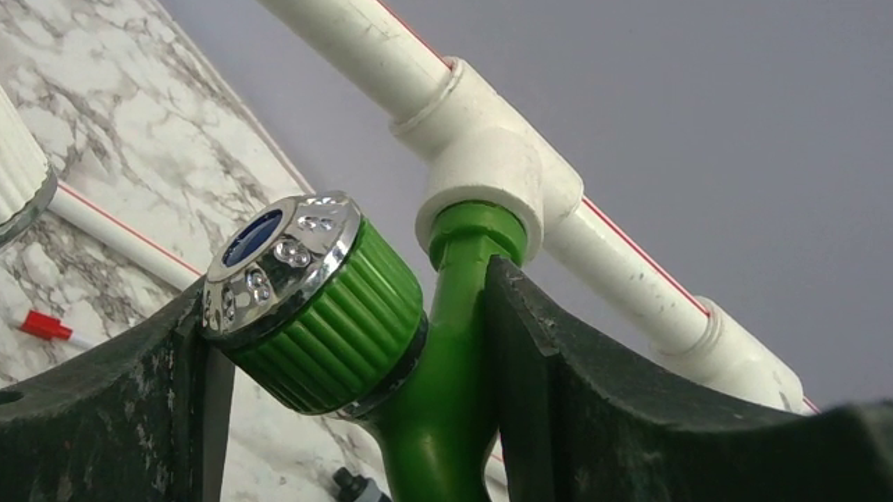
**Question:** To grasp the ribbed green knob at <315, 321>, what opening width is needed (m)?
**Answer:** 0.042

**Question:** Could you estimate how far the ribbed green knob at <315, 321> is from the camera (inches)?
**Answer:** 4.1

